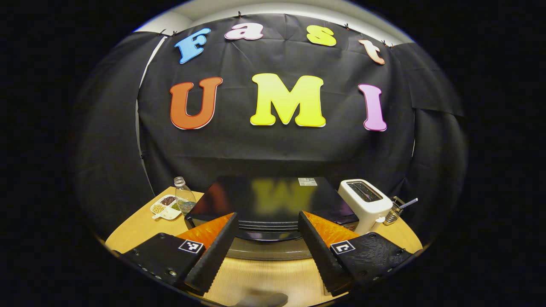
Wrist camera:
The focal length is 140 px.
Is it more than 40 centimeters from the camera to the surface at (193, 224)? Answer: no
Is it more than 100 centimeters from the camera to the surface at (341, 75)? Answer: no
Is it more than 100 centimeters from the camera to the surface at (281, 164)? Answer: no
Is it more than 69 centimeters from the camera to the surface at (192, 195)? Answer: no
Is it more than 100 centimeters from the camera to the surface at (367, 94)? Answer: no
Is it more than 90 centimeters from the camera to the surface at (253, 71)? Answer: no
